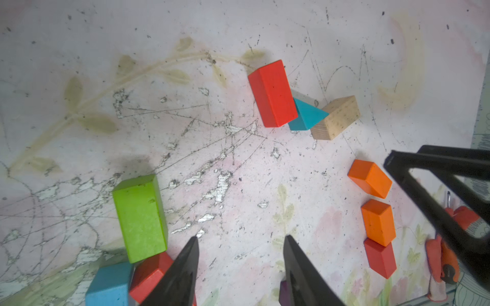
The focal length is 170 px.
Operator: Is the green brick at (136, 195) rightward of where the gripper currently is? (Y/N)
Robot: N.
Operator: left/right + up/down from the gripper's centerline to the blue brick at (108, 290)
Roughly is fine. Write numbers in words.
Robot: One hundred eight millimetres left, seventy millimetres down.
Operator: How big is the gap between the gripper tips and the teal triangle at (312, 115)? Roughly is fine. Write numbers in words.
Robot: One hundred fifty-eight millimetres.
Operator: how much do i slide the jaws over and up or down so they're lined up on the red block at (268, 80)
Roughly is fine. Write numbers in words.
Robot: Twenty-six millimetres right, sixty-eight millimetres up.
Operator: Compute the distance along the gripper's forward axis from the finger tips to the red wooden brick at (150, 271). Roughly is fine. Write numbers in words.
Robot: Twenty-eight millimetres.
Operator: Which way must you shift to be aligned with the red wooden brick at (150, 271): left or right?
Robot: Left.
Operator: How far must you still advance to be level with the red block at (268, 80)? Roughly is fine. Write numbers in words.
Robot: One hundred twenty-three millimetres.
